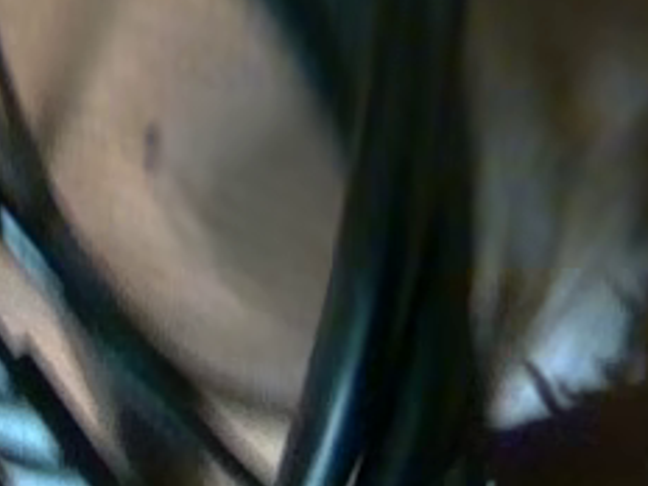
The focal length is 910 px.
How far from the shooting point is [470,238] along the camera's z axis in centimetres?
8.2

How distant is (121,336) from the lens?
0.402 ft

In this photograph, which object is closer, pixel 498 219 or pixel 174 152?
pixel 498 219

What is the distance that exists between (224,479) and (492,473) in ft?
0.138

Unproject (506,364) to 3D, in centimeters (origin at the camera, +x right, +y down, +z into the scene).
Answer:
(1.6, 1.1, 8.6)

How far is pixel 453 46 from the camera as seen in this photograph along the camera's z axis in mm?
76

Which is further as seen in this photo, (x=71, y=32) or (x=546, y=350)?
(x=71, y=32)

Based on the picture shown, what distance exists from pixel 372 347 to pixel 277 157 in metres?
0.021

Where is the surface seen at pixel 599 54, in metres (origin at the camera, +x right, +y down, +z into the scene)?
(0.019, -0.013, 0.069)

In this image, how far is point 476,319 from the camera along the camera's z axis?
0.085 metres

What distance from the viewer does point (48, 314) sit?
0.433 feet

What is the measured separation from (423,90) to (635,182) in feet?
0.059

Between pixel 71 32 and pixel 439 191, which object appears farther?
pixel 71 32

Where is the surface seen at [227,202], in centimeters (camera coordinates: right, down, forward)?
(-1.1, -0.4, 9.9)

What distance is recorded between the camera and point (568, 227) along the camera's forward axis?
0.076 m

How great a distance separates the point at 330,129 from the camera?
87mm

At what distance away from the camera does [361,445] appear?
9.4 centimetres

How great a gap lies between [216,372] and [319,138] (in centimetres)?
3.8

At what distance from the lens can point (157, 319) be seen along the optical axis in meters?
0.116
